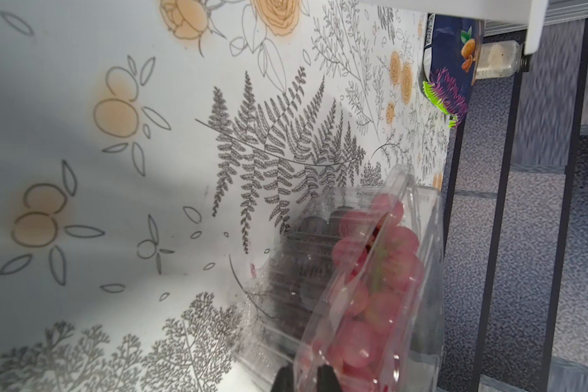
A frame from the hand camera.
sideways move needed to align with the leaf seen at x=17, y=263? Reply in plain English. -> Best guess: 7.4 cm left.
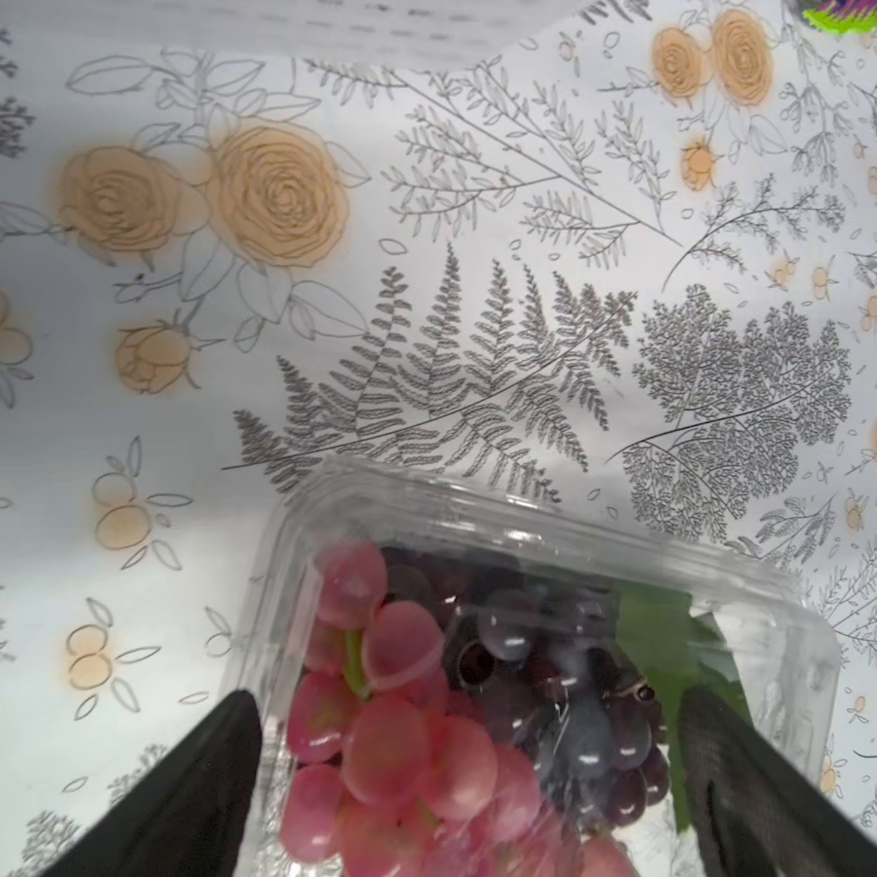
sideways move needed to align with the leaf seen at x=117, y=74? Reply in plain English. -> Best guess: 9.2 cm left.
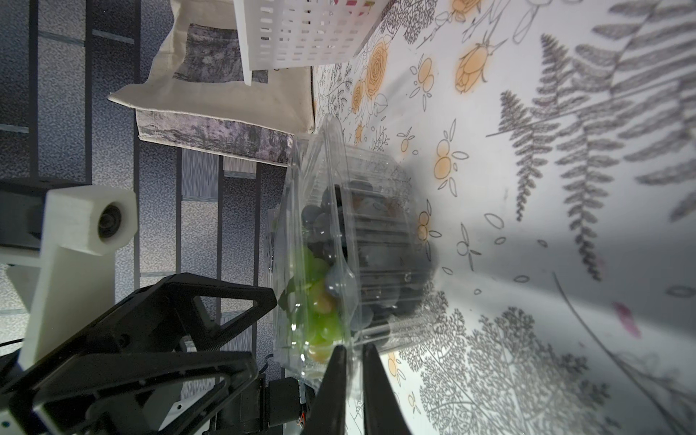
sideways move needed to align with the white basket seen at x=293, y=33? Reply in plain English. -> Best guess: 4.7 cm left.
